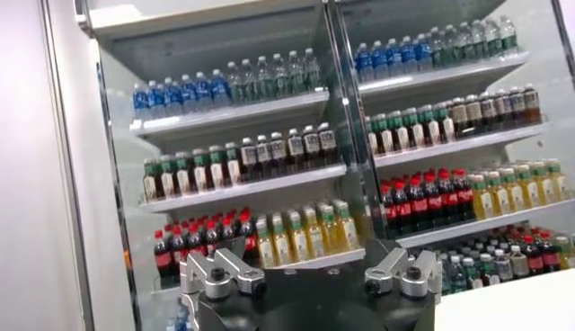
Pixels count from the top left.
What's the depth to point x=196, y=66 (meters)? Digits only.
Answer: 1.50
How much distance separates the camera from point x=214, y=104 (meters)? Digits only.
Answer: 1.38
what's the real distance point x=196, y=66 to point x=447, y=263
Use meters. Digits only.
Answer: 1.50
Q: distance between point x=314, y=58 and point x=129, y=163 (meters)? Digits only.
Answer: 0.95
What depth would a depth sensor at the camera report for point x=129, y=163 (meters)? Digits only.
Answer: 1.26
